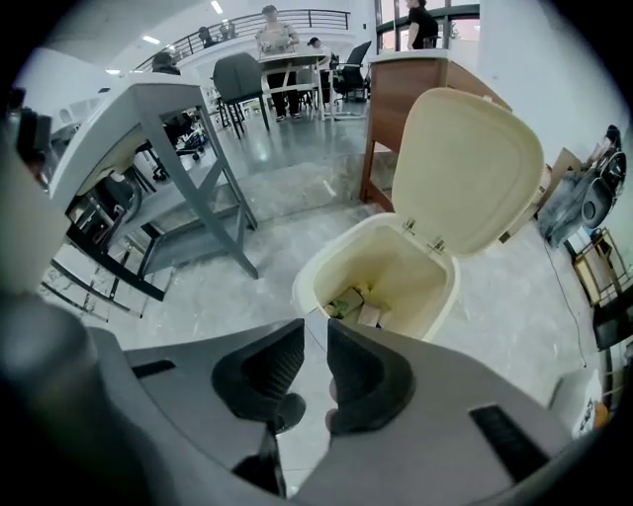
* **depth at the trash bin located at 315,280:** 23.7 centimeters
* **depth at the spot at pixel 365,164:** 75.4 centimeters
* **depth at the spot at pixel 365,209:** 91.3 centimeters
* **depth at the spot at pixel 260,245:** 80.4 centimeters
